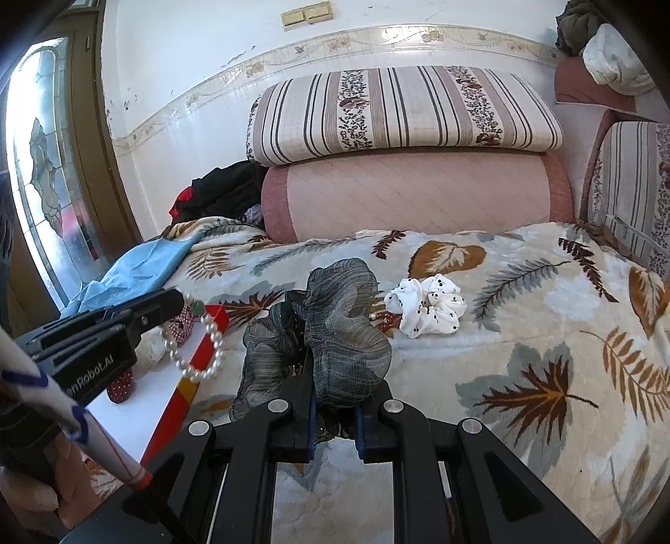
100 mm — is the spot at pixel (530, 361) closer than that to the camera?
no
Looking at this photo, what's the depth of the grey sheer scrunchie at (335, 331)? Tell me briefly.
The depth is 92 mm.
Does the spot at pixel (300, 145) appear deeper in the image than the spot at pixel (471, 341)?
yes
